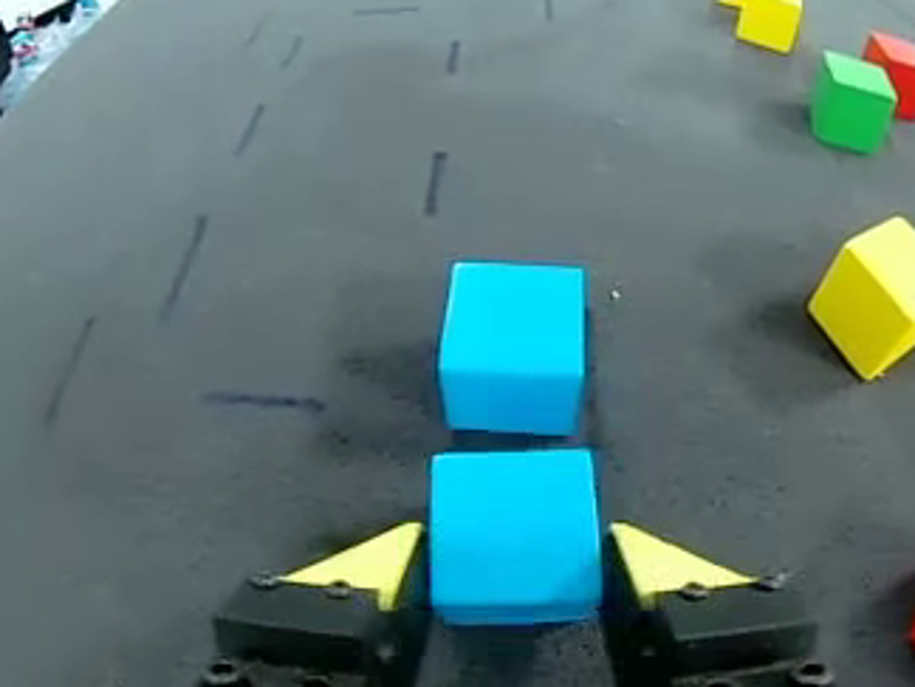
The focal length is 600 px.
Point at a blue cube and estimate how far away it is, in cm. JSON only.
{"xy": [518, 527], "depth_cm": 10.2}
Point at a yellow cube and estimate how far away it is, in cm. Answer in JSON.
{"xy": [893, 286], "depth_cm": 13.5}
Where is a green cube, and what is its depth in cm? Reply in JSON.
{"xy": [857, 97], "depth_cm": 20.1}
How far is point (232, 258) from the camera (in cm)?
18.1
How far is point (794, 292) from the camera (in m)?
0.173
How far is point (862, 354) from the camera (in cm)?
14.9
